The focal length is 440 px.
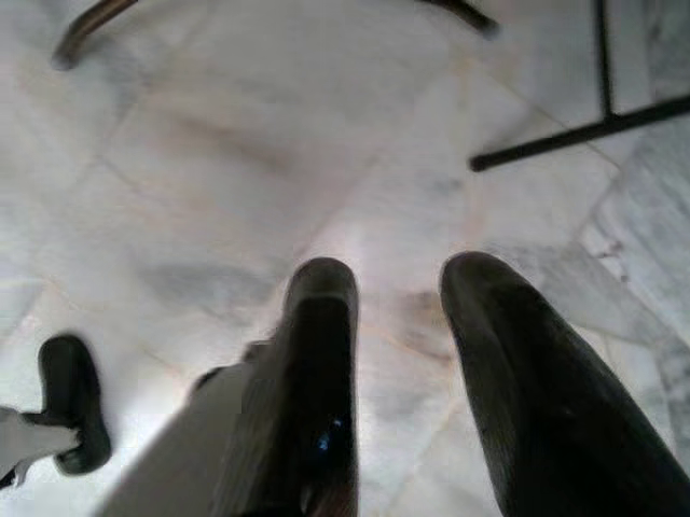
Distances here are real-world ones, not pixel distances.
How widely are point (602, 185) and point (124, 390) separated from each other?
78.7 centimetres

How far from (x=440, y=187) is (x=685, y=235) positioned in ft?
1.316

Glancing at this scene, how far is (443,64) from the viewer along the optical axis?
0.643 meters

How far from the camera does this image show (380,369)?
0.651 meters

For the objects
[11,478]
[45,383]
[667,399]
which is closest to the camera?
[11,478]

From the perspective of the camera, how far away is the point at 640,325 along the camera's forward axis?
2.216ft

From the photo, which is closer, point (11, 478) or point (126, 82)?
point (11, 478)

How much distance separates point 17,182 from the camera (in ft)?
2.026

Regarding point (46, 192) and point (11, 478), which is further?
point (46, 192)

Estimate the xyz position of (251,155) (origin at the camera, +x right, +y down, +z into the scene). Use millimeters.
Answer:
(-138, -145, 632)

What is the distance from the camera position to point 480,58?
64.7cm

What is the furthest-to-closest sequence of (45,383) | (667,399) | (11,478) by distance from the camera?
(667,399) → (45,383) → (11,478)

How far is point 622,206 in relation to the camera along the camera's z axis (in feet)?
2.210

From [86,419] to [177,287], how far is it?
21.6 cm

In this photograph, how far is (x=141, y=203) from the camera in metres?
0.623

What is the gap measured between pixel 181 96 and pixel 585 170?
0.622 m

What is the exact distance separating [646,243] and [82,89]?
882mm

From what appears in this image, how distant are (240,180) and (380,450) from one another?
1.491 ft

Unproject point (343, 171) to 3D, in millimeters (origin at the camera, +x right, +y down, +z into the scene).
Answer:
(-4, -123, 644)

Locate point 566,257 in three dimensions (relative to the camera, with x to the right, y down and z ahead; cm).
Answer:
(34.1, 0.5, 66.7)

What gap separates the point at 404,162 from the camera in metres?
0.648

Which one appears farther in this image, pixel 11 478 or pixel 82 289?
pixel 82 289

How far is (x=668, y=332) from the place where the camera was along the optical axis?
0.676m
